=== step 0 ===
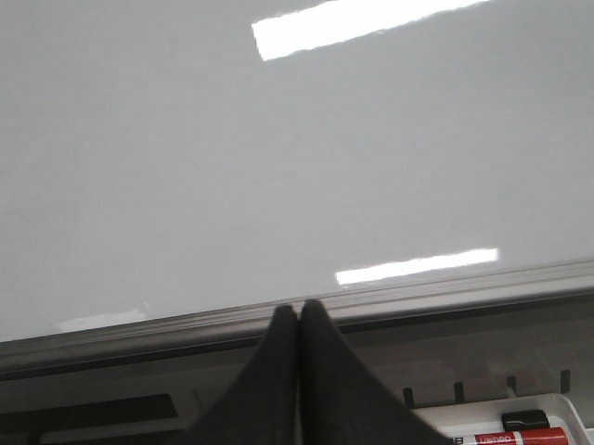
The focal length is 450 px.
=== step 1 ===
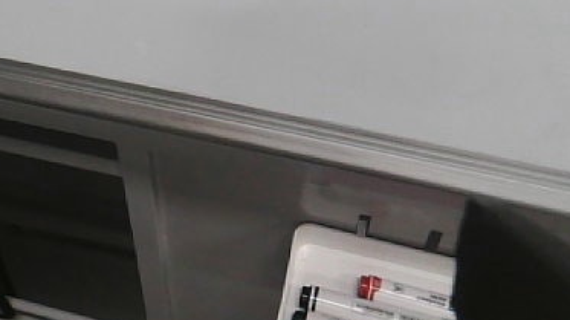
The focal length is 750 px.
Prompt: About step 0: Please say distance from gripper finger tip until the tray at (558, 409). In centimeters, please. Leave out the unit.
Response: 34.5

